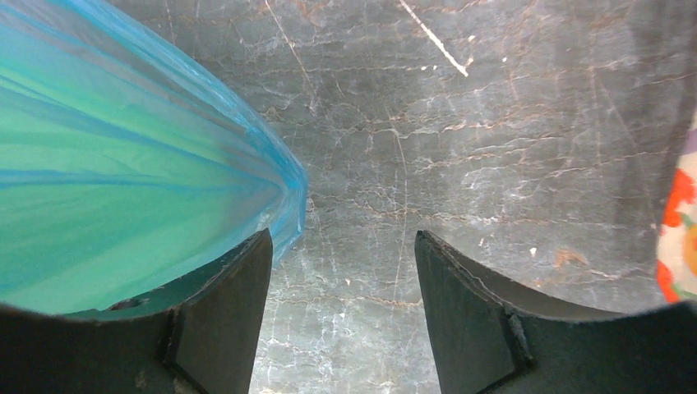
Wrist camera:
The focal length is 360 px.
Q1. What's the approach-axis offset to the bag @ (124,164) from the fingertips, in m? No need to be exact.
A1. 0.09

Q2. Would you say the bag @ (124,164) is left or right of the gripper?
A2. left

